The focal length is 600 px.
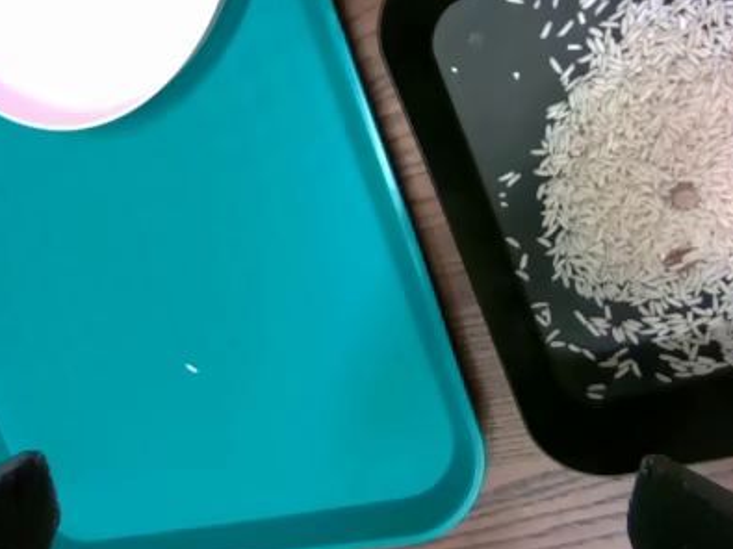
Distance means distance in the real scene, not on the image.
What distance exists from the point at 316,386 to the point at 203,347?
0.061 m

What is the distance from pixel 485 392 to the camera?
263 mm

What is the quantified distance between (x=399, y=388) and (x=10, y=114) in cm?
22.0

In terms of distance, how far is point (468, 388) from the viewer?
0.265 metres

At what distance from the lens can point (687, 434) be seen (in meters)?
0.218

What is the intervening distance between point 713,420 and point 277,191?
19.1 cm

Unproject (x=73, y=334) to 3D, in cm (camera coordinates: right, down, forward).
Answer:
(-16.0, 3.3, 32.1)

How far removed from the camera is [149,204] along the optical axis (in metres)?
0.286

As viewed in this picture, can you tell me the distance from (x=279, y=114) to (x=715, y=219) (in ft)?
0.567

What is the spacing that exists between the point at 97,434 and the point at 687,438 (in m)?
0.291

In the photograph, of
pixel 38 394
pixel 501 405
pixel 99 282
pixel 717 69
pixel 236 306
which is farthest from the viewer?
pixel 38 394

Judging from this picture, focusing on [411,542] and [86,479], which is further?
[86,479]

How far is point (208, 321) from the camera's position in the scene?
0.292m

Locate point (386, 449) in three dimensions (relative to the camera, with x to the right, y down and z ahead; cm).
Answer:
(0.9, 8.1, 28.2)

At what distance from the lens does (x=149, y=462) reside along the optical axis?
1.072 feet

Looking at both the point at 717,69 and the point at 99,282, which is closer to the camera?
the point at 717,69

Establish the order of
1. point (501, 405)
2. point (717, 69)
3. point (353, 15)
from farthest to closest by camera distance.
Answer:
point (501, 405) > point (353, 15) > point (717, 69)

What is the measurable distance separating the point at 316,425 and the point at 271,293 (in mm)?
67

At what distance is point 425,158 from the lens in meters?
0.228

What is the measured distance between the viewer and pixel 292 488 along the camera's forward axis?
303 millimetres

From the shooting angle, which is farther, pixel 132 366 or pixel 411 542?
pixel 132 366

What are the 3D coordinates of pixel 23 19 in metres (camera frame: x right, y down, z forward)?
(-0.162, -0.120, 0.273)

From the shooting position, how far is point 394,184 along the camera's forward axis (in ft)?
0.776
